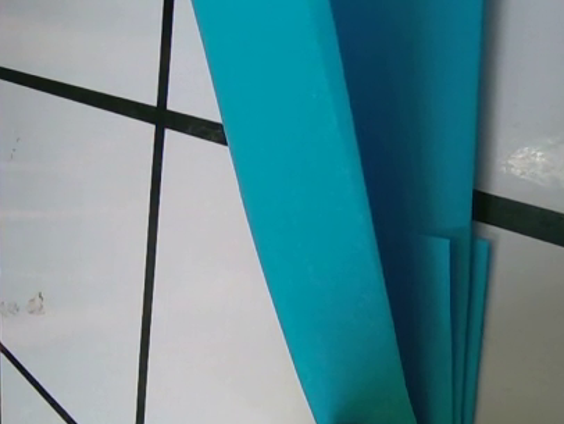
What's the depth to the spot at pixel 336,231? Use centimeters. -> 7.8 centimeters
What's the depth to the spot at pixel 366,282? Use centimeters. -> 7.6 centimeters
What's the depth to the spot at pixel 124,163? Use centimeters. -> 13.7 centimeters
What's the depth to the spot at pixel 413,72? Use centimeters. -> 7.0 centimeters
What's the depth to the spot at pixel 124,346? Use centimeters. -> 14.5 centimeters
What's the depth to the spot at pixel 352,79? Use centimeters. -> 7.2 centimeters
